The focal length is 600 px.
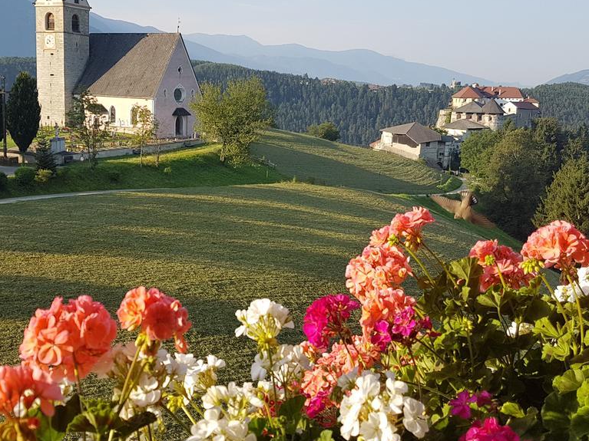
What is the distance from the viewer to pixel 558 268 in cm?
317

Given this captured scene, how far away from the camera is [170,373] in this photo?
2058 millimetres

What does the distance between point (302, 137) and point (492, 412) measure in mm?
55018

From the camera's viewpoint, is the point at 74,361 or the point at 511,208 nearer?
the point at 74,361

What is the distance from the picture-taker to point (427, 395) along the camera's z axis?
104 inches

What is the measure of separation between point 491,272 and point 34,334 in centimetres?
226

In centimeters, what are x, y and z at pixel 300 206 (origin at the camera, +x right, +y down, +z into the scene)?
(18, -47, 2023)

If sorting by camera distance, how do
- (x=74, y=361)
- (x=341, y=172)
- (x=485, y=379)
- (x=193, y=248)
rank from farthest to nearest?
1. (x=341, y=172)
2. (x=193, y=248)
3. (x=485, y=379)
4. (x=74, y=361)

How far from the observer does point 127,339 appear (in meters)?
8.37

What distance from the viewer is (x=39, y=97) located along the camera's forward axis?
38712mm

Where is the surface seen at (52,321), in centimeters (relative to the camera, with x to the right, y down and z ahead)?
(-63, 27, 155)

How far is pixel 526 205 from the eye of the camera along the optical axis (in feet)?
140

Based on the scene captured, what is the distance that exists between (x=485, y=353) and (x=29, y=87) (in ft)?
90.0

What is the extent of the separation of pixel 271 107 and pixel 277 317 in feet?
140

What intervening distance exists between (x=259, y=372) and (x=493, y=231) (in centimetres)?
3103

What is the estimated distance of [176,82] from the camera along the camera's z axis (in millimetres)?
36495

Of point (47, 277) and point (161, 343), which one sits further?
point (47, 277)

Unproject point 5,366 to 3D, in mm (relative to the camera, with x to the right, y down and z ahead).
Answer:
(-596, 303, 1213)

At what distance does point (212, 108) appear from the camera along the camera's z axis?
30.4 metres

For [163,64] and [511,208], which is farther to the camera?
[511,208]

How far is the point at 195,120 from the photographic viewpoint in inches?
1433

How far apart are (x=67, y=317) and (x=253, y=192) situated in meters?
20.9

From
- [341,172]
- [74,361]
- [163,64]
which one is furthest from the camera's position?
[341,172]
